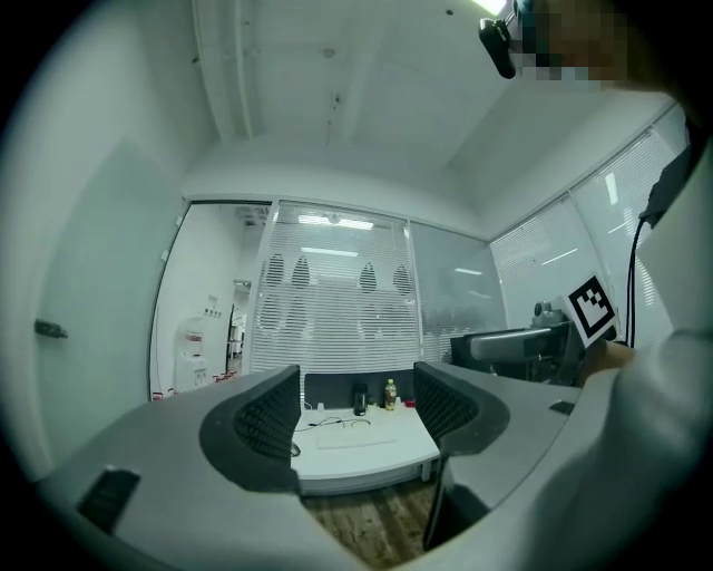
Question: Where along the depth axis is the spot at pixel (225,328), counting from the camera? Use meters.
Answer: 2.40

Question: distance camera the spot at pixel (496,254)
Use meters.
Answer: 1.78

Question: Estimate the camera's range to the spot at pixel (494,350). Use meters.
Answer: 0.14

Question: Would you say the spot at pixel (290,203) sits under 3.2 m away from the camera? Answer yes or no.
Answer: yes

